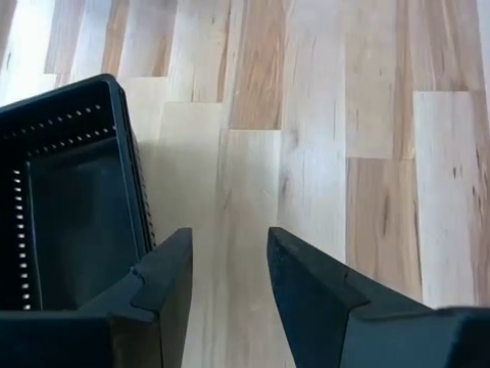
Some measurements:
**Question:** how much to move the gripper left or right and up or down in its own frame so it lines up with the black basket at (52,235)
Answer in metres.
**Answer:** Left 0.119 metres, then down 0.058 metres.

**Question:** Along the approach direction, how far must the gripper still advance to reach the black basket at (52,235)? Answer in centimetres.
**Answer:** About 11.4 centimetres.

